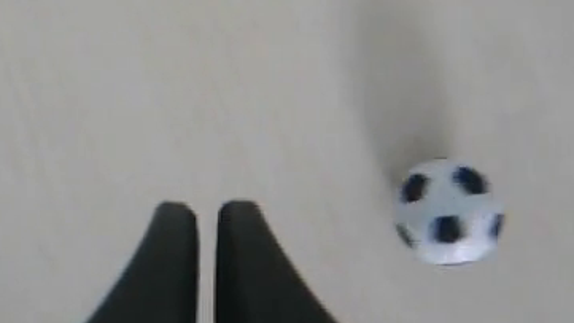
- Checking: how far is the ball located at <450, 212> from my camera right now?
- Seen from the camera, the ball located at <450, 212> lies at a depth of 267mm.
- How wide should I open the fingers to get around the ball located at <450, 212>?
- A gripper closing on the ball located at <450, 212> needs an opening of about 37mm.
